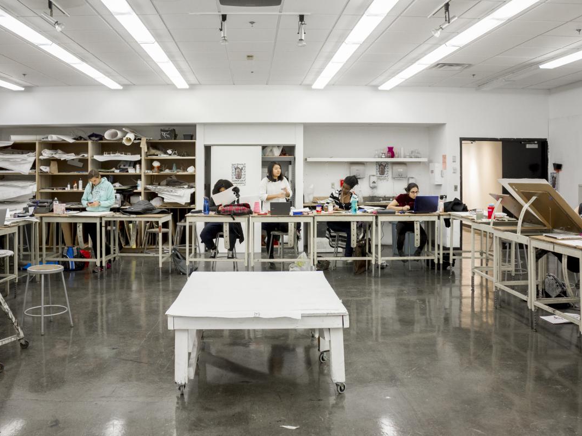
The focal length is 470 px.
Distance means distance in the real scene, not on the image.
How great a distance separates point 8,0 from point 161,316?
3.36 m

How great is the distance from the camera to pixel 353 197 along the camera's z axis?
23.2ft

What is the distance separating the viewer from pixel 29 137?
8705 mm

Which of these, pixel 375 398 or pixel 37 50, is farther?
pixel 37 50

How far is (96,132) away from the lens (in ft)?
30.5

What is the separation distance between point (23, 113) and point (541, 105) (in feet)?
31.7

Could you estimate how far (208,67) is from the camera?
7.24 meters

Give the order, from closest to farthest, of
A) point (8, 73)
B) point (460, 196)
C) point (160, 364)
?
point (160, 364), point (8, 73), point (460, 196)

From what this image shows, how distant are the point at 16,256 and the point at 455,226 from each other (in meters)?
7.19

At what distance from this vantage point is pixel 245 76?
25.7 ft

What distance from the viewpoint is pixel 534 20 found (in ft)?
16.9

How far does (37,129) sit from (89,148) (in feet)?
4.74

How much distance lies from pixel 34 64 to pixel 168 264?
11.6ft

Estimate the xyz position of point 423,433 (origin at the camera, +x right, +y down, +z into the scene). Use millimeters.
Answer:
(672, 1096, 2418)

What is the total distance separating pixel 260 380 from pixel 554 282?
3.22 metres

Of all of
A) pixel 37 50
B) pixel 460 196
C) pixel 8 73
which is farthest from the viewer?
pixel 460 196

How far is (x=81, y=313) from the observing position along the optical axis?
182 inches

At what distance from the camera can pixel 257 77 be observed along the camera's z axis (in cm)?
794

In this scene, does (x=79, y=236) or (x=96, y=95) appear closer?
(x=79, y=236)

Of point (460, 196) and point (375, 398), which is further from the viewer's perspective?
point (460, 196)

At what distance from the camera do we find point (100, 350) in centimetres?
363

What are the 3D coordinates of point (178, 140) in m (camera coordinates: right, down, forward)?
(-2.09, -1.44, 8.81)

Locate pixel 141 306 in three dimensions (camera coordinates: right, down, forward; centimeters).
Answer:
(-156, 92, 492)
